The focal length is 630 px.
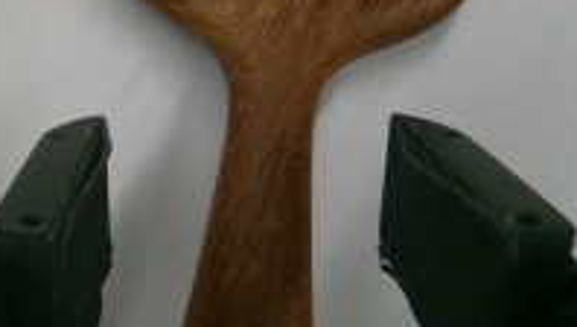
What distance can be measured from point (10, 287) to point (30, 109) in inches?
2.74

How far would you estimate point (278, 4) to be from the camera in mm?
125

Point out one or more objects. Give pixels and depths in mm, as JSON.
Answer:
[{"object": "handle", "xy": [260, 261], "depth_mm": 117}]

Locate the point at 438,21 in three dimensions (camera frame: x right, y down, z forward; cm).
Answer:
(3.1, -3.0, 13.8)

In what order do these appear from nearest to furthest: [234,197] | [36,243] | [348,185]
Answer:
[36,243]
[234,197]
[348,185]

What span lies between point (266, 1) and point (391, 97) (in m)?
0.038

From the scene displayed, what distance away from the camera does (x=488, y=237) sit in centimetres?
7.8

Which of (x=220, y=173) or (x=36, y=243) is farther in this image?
(x=220, y=173)

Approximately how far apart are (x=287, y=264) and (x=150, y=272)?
0.030 metres

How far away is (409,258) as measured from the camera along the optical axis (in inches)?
3.80

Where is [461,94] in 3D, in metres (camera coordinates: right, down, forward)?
(0.038, -0.016, 0.149)

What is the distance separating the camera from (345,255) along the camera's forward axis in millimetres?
138

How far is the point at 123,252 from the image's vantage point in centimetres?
12.8

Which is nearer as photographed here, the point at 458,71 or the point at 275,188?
the point at 275,188

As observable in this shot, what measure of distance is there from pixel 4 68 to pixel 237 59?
5.1 cm

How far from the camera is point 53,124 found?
0.422ft

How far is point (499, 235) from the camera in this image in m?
0.076

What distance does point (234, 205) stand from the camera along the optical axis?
118 millimetres
